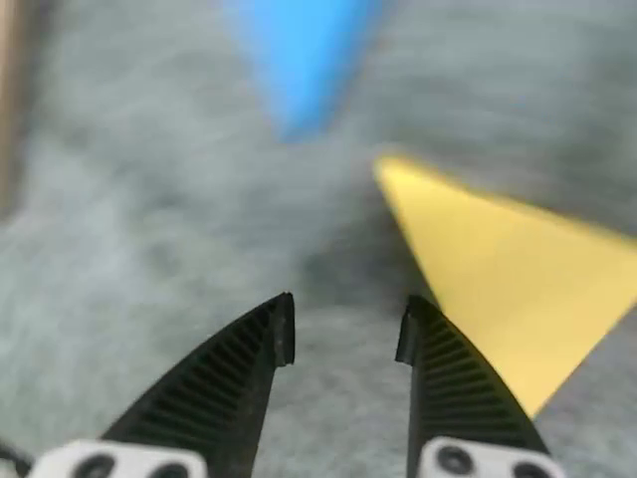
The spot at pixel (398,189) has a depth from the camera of 4 in.
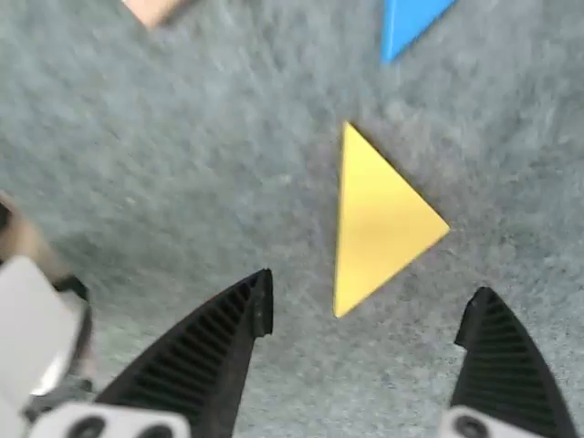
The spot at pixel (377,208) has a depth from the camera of 7 in.
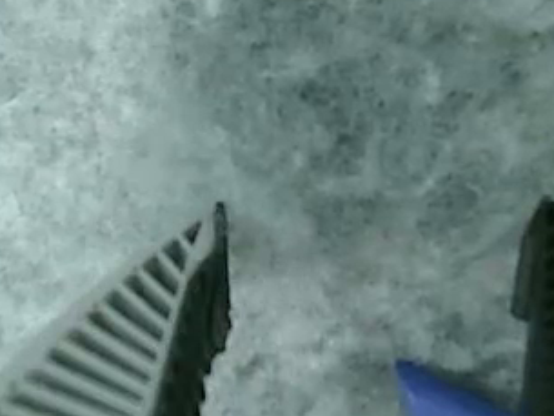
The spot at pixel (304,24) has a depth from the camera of 5 in.
